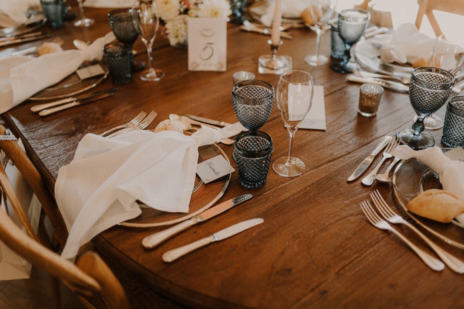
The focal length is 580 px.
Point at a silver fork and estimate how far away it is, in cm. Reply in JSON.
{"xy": [387, 226], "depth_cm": 99.0}
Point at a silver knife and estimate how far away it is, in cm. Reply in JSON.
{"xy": [192, 222], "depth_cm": 99.6}
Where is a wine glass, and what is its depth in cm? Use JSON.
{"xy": [292, 115], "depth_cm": 108.5}
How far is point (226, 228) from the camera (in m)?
0.990
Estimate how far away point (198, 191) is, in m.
1.066
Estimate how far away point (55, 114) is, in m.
1.325
